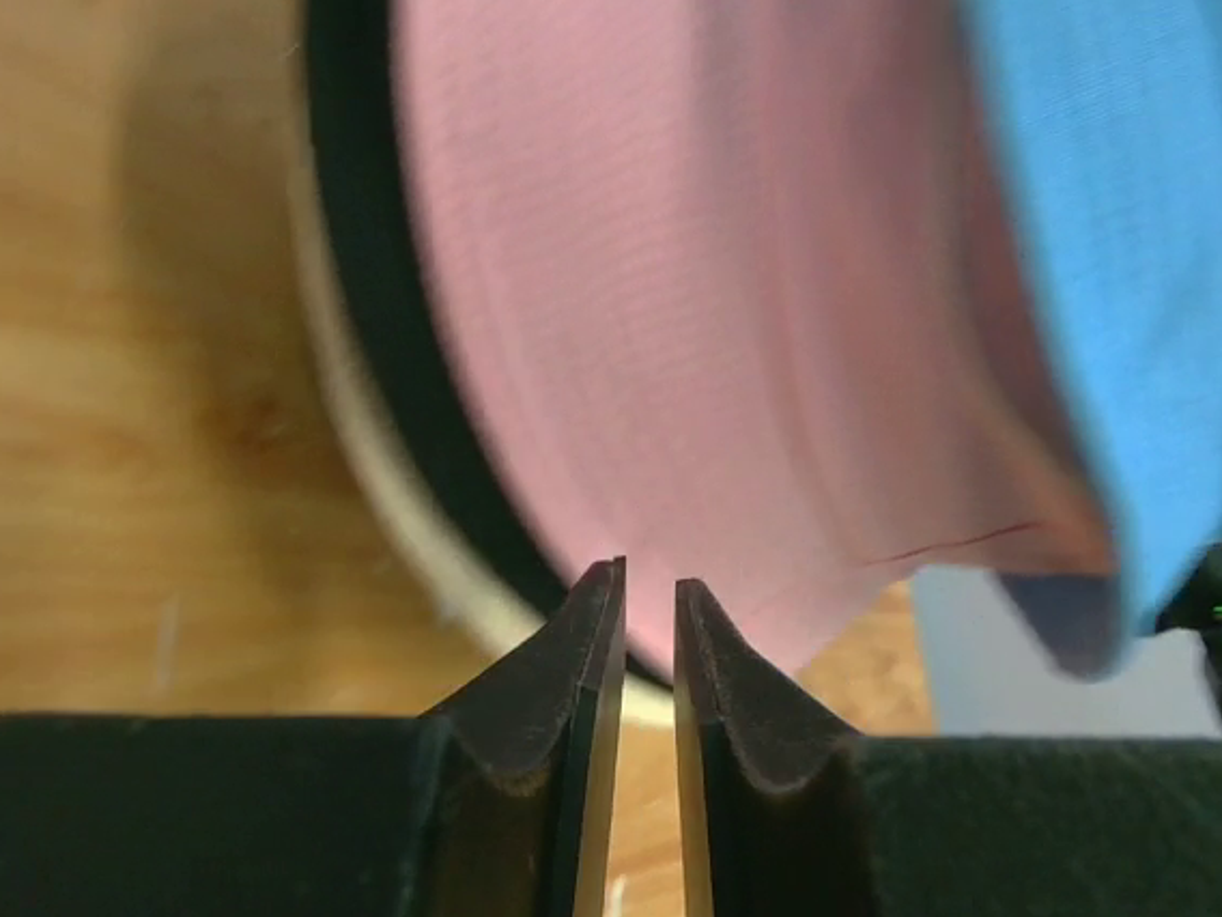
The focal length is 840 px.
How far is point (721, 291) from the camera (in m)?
0.160
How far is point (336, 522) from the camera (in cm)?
24.9
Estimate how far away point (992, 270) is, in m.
0.139
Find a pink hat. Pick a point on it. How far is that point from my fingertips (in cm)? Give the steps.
Where the fingertips would meet: at (647, 590), depth ~ 14.9 cm
Pink hat: at (732, 317), depth ~ 16.2 cm
Forward = object depth - fingertip depth = 16.2 - 14.9 = 1.3 cm
Right of the fingertips ~ 1.6 cm
Down from the fingertips ~ -5.1 cm
Straight-line distance = sqrt(forward**2 + right**2 + down**2) = sqrt(1.3**2 + 1.6**2 + (-5.1)**2) = 5.5 cm
